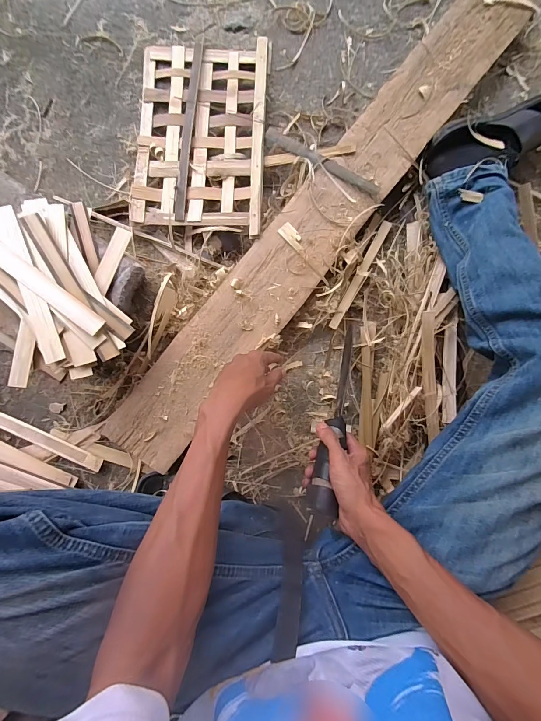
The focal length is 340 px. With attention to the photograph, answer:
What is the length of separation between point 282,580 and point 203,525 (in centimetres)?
12.3

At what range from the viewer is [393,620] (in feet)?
1.167

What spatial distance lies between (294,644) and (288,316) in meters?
0.427

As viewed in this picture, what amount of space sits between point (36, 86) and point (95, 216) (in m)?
0.276

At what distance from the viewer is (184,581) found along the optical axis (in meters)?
0.286

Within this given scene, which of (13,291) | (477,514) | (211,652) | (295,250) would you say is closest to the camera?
(211,652)

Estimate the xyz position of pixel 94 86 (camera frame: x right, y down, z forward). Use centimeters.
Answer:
(-32.2, -50.2, 61.7)

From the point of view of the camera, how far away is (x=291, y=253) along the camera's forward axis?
571 millimetres

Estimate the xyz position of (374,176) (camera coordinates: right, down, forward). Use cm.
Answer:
(17.9, -31.5, 57.8)

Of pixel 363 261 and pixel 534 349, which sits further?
pixel 363 261

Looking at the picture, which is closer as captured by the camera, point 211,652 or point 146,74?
point 211,652

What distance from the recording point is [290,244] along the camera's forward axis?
1.864 ft

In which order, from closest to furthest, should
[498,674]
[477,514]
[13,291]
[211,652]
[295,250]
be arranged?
1. [498,674]
2. [211,652]
3. [477,514]
4. [13,291]
5. [295,250]

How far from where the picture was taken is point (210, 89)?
24.33 inches

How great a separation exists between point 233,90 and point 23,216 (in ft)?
1.396

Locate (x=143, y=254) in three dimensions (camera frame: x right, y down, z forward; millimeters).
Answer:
(-229, -191, 607)

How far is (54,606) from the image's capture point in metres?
0.268

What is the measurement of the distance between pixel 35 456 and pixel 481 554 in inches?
26.30

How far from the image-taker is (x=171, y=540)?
0.300 m

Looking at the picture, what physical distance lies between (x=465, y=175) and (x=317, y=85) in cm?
32.9

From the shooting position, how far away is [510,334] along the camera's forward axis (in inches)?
17.98

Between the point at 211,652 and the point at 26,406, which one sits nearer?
the point at 211,652

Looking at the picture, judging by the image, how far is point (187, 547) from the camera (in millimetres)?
298
